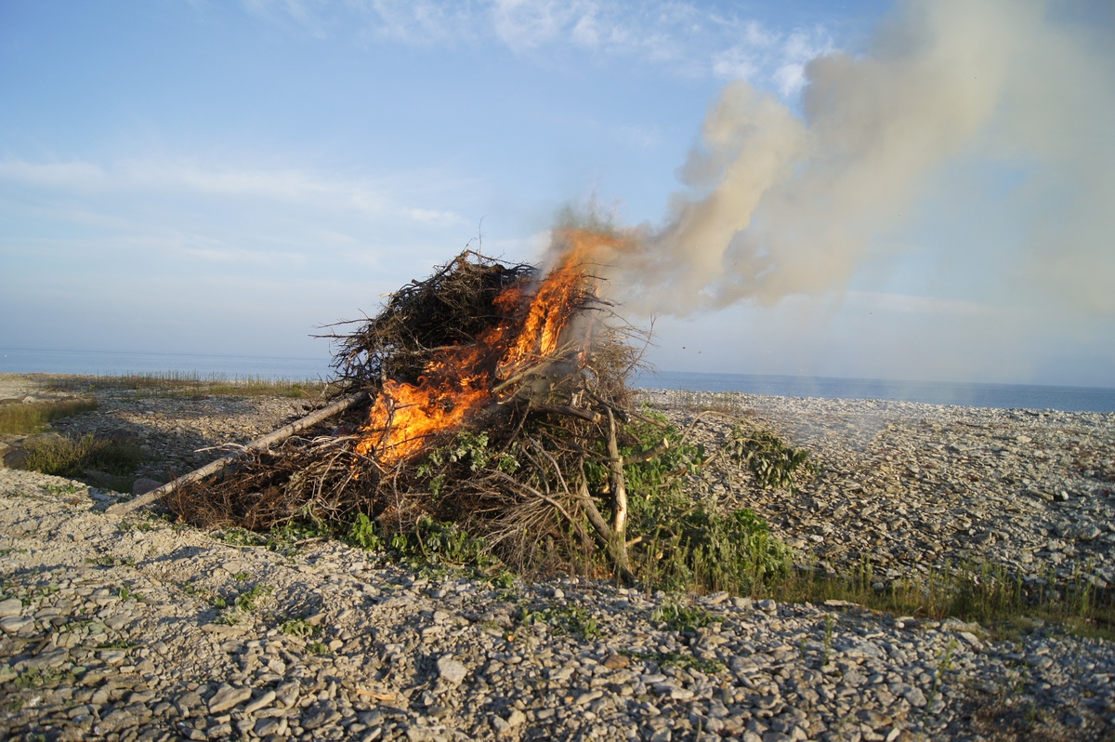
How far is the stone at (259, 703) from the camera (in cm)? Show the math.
Edges: (243, 712), (276, 693)
Real size ≈ 17.2 cm
Apparent size = √((276 - 243)² + (712 - 693)²) = 38 px
Focal length ≈ 840 px
Depth = focal length × real size / apparent size = 840 × 17.2 / 38 = 380.2 cm
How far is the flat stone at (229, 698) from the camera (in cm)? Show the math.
Edges: (209, 711), (250, 688)
Real size ≈ 21.8 cm
Apparent size = √((250 - 209)² + (711 - 688)²) = 47 px
Depth = focal length × real size / apparent size = 840 × 21.8 / 47 = 389.6 cm
